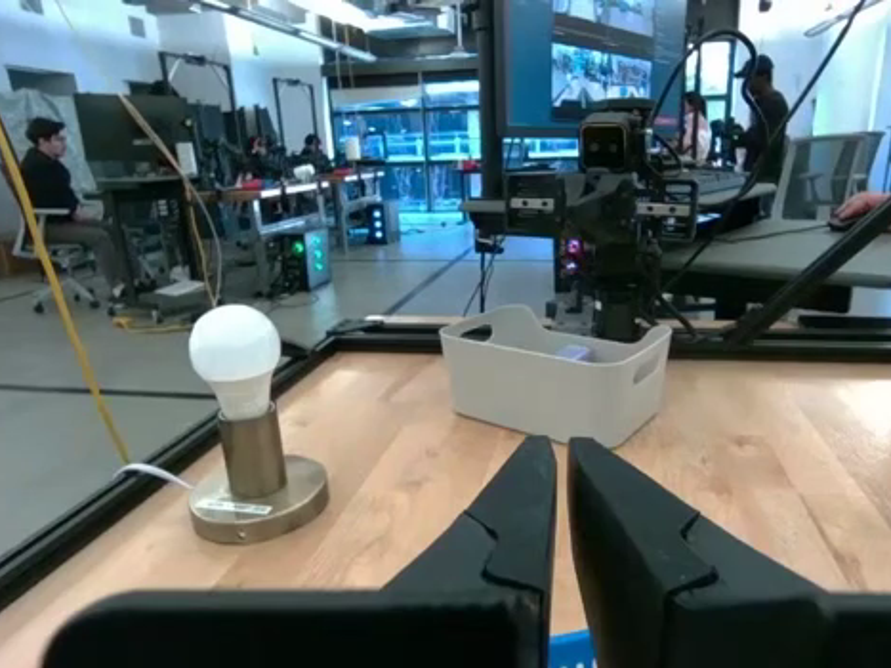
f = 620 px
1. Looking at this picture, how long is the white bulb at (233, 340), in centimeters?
7.8 cm.
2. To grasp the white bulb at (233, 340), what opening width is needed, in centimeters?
5.2 cm.
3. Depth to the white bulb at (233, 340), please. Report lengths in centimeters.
40.8 cm.
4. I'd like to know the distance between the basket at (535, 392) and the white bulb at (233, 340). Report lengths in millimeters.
252 mm.
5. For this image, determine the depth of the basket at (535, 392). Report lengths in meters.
0.544 m.
